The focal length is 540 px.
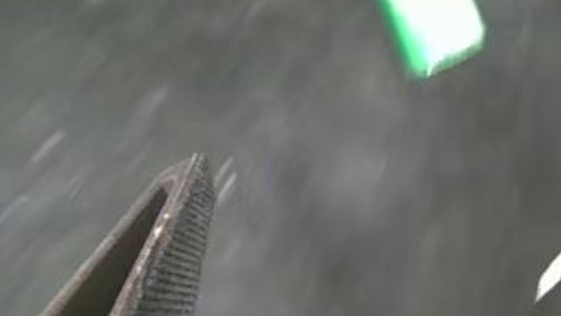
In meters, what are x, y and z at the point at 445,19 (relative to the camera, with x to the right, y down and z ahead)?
(0.058, -0.048, 0.183)

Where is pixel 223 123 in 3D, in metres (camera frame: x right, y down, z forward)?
(-0.018, -0.011, 0.189)

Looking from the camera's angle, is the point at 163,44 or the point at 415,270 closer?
the point at 163,44

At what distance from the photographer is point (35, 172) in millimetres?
178

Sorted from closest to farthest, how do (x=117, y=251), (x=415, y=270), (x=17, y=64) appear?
(x=117, y=251) < (x=17, y=64) < (x=415, y=270)

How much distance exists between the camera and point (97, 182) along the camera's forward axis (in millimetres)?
182

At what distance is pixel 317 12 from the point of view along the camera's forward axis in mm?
193

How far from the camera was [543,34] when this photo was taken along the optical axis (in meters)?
0.212

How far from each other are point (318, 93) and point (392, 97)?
1.13 inches

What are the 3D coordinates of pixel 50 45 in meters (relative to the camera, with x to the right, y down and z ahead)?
(-0.070, -0.034, 0.177)

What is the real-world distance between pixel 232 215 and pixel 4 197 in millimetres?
70

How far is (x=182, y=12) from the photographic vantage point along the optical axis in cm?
18.4

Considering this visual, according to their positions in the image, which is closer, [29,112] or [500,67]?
[29,112]

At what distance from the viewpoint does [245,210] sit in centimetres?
19.2

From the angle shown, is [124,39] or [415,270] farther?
[415,270]

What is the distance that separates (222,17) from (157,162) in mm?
53

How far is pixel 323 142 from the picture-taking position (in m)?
0.196

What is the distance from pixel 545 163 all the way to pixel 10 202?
0.652 feet

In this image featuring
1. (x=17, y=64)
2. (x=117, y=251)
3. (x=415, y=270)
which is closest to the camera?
(x=117, y=251)

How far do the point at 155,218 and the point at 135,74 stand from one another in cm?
8.9

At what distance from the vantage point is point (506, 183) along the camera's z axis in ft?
0.696

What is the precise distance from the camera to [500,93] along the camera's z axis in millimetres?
209

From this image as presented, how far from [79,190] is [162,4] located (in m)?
0.066
